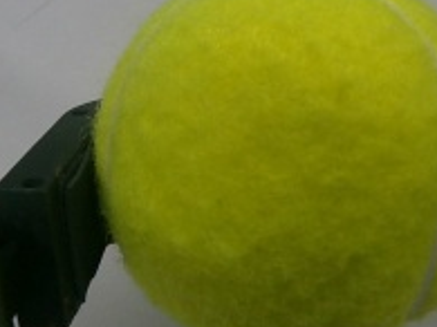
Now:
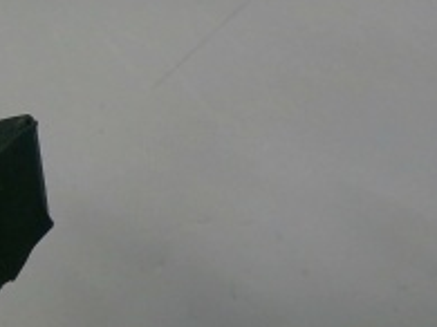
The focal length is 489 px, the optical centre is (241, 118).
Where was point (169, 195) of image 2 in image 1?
out of view
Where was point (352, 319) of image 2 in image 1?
out of view
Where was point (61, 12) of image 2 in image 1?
[36, 116]
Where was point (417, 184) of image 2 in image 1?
out of view
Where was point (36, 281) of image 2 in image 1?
out of view
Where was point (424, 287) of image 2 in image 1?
out of view
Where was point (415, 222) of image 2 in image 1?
out of view
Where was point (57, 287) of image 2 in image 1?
out of view
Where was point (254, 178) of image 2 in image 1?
out of view
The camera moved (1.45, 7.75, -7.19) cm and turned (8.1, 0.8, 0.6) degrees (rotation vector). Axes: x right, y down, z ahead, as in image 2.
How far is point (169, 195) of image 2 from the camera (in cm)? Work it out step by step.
Match in image 1: out of view, so can't triangulate
Depth ≈ 16.0 cm
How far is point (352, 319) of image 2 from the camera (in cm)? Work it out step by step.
Match in image 1: out of view, so can't triangulate
Depth ≈ 13.1 cm
